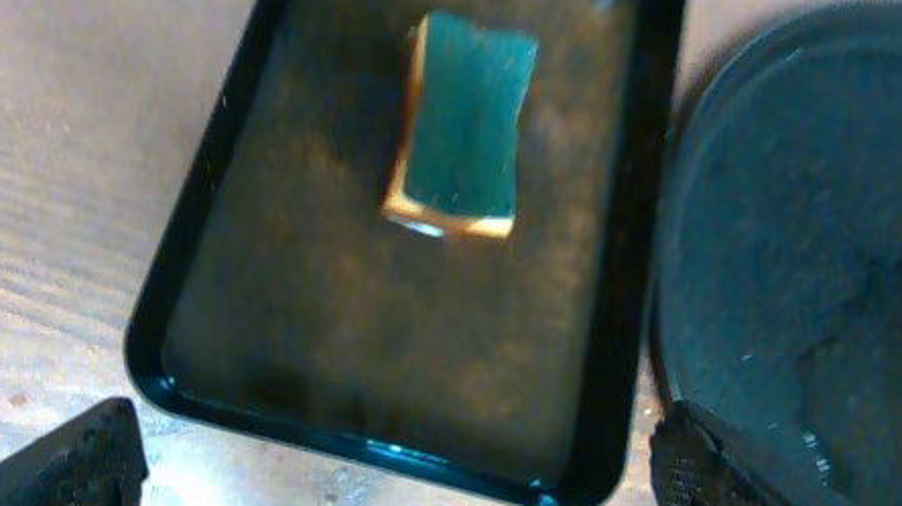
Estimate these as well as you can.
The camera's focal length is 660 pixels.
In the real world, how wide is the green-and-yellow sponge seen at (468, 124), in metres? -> About 0.049 metres.
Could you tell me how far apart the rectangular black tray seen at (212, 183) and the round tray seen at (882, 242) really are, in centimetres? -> About 33.8 centimetres.
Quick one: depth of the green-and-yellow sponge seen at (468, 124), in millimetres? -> About 280 millimetres.
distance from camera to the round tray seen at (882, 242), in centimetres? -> About 34.2 centimetres.
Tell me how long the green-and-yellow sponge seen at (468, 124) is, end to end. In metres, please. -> About 0.092 metres.
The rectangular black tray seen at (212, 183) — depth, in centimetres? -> About 27.3 centimetres.
